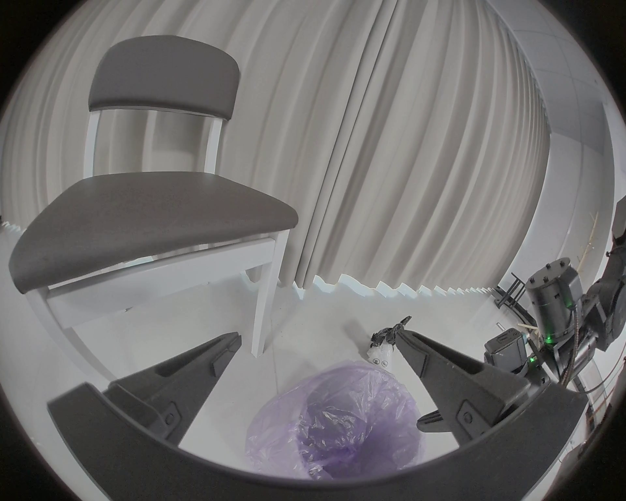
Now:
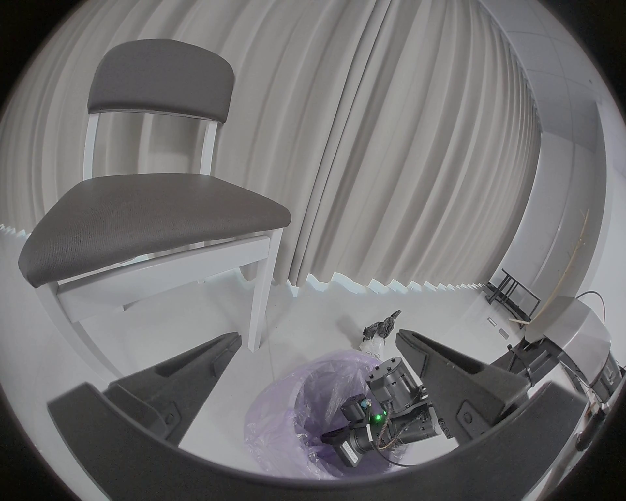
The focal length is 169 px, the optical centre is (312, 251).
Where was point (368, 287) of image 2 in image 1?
[376, 290]
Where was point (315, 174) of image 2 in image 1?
[323, 173]
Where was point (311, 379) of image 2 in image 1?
[316, 392]
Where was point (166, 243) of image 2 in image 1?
[158, 246]
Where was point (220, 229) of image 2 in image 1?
[220, 231]
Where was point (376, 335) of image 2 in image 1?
[384, 341]
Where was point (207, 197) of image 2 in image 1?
[208, 196]
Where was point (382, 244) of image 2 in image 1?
[391, 246]
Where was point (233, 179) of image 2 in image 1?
[239, 179]
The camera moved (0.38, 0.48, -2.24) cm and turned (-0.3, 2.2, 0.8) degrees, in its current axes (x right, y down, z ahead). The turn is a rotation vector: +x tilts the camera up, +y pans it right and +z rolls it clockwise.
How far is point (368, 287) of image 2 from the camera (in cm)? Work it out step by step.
Match in image 1: (376, 290)
Lens distortion: small
Corrected for the turn = (376, 290) rotated by (0.3, -2.2, -0.8) degrees = (369, 288)
Disparity in x = 369 - 368 = 1 px, too small to triangulate
Depth by eye ≈ 101.0 cm
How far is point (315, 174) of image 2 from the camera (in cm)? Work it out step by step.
Match in image 1: (323, 173)
Lens distortion: small
Corrected for the turn = (323, 173) rotated by (0.3, -2.2, -0.8) degrees = (315, 172)
Disparity in y = 172 - 174 = -2 px, too small to triangulate
Depth by eye ≈ 55.7 cm
